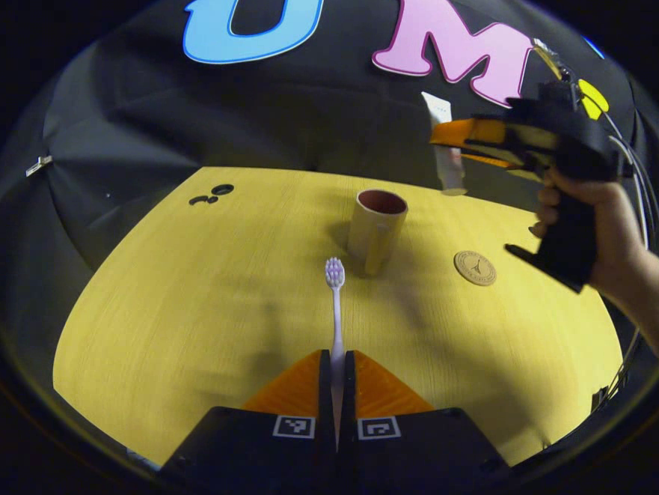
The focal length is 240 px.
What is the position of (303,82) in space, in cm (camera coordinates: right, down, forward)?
(-5.6, -36.9, 36.3)

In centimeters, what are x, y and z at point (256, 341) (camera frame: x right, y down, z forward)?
(-8.5, 12.2, 24.8)

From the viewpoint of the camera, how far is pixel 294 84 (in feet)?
1.205

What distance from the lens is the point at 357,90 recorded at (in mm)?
376

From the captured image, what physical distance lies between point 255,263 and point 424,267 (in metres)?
0.268

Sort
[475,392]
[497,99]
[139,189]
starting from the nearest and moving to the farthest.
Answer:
[475,392] < [497,99] < [139,189]

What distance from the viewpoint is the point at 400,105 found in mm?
397

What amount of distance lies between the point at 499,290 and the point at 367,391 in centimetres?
37.7

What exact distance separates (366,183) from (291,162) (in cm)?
19.9

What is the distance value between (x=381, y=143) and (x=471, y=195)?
31.3 cm

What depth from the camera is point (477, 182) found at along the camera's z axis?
53.6 cm

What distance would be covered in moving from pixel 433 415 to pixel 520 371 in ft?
1.032

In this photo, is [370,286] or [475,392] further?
[370,286]

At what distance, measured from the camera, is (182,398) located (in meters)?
0.174

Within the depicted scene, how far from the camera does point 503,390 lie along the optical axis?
19.8 cm

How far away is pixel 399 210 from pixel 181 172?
1.875 feet

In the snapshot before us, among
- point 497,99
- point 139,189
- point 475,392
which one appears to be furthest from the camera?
point 139,189

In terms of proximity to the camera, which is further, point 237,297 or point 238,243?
point 238,243

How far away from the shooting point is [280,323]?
272mm

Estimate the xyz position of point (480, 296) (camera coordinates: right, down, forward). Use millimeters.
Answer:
(245, 91, 327)

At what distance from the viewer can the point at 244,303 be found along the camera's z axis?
0.943 ft

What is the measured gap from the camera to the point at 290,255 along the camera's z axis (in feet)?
1.202

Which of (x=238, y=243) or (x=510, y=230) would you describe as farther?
(x=510, y=230)
